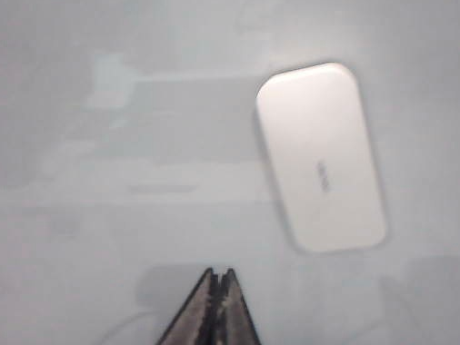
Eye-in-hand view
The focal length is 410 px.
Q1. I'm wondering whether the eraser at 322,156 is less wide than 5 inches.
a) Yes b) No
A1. a

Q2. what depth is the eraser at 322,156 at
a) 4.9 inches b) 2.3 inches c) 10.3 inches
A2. c

